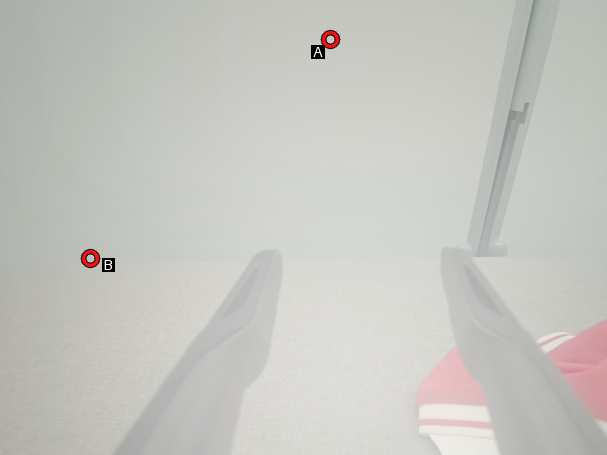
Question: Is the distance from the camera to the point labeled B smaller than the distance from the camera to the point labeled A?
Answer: No.

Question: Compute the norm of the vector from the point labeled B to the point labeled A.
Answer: About 52 centimeters.

